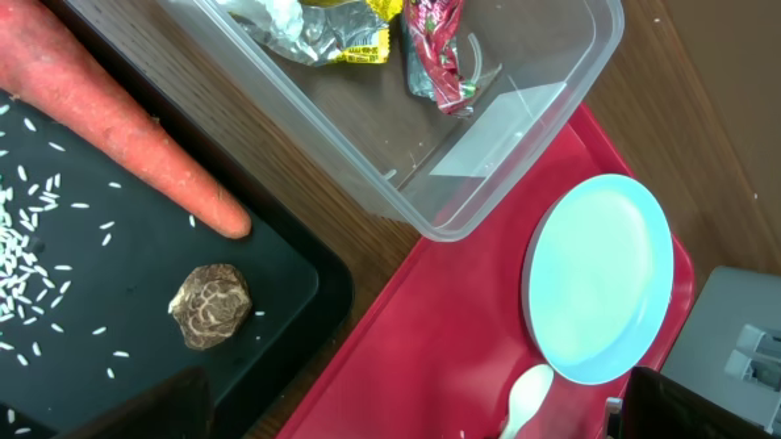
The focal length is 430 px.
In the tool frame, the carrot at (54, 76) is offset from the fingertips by 15.4cm to the left, 5.5cm up and 11.8cm forward.
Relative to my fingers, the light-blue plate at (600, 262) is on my right.
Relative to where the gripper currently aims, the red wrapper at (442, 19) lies 1.4cm to the right and 7.9cm up.
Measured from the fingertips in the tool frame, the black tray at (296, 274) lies 7.8cm to the left, 6.5cm down and 15.8cm forward.
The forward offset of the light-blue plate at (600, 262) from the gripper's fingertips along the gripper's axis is 27.3cm.
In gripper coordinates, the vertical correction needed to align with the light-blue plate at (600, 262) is 12.1cm down.
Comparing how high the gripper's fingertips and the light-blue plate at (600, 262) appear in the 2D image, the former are lower.
